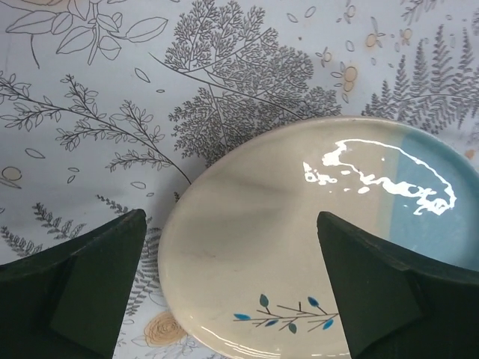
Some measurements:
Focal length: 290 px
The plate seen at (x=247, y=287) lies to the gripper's right.
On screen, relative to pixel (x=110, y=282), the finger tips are higher.
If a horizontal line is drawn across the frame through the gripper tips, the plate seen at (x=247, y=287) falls below it.
